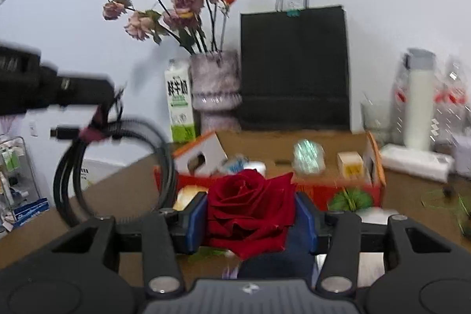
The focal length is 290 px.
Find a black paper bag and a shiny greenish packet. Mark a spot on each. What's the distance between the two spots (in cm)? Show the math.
Black paper bag: pixel (294, 69), depth ≈ 64.5 cm
Shiny greenish packet: pixel (308, 155), depth ≈ 51.4 cm
Offset across the image ≈ 18.1 cm
Depth offset = 64.5 - 51.4 = 13.1 cm
Distance = sqrt(offset across the image^2 + depth offset^2) = sqrt(18.1^2 + 13.1^2) = 22.3 cm
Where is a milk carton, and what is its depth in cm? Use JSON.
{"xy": [179, 106], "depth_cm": 79.2}
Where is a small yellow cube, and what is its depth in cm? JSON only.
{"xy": [350, 166], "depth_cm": 50.5}
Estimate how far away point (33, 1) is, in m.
1.104
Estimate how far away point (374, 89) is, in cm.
68.7
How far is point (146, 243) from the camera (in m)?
0.074
